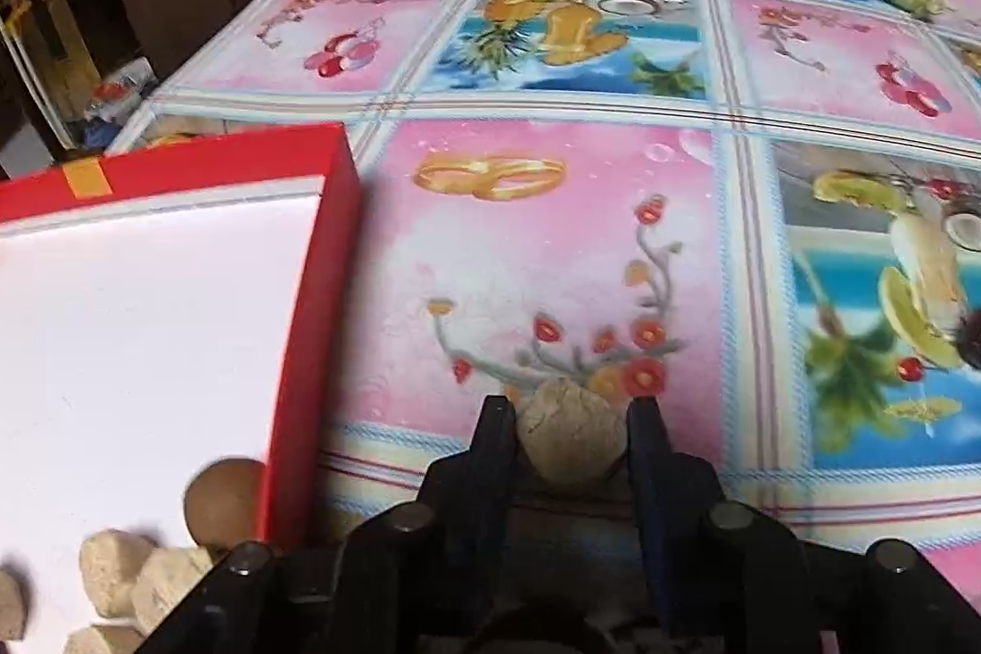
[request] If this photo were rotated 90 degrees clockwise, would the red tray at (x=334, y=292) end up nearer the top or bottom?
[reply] top
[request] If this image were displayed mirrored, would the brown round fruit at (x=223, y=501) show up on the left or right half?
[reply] right
